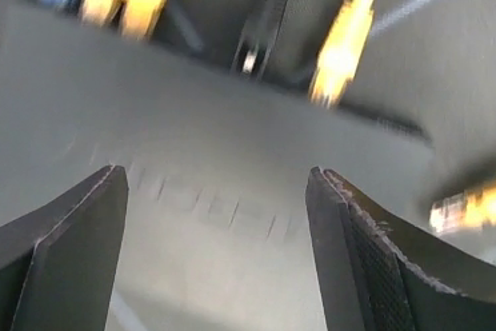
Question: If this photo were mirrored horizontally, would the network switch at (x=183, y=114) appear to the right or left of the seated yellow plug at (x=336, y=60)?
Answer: right

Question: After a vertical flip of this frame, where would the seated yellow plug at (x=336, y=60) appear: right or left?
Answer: right

